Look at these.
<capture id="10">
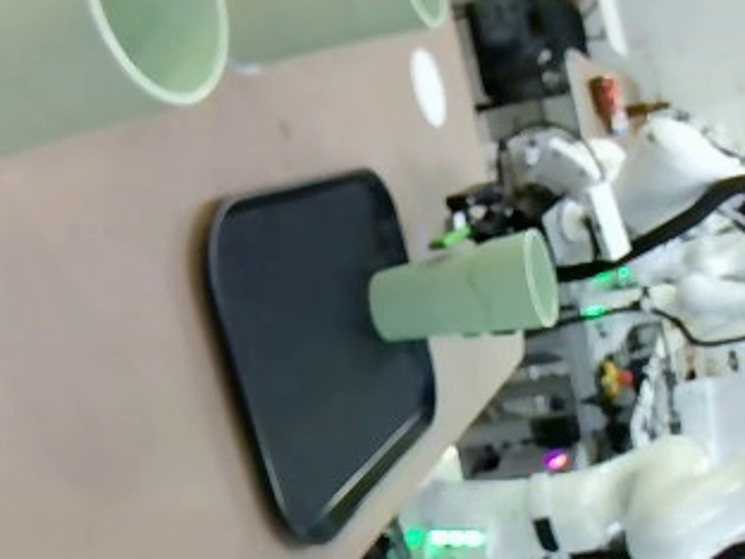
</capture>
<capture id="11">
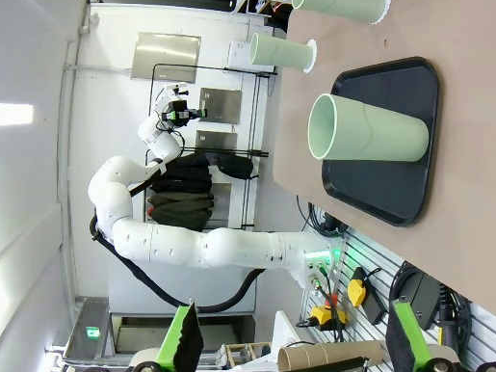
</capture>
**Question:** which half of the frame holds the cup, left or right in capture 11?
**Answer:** right

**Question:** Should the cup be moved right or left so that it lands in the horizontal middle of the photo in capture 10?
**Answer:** left

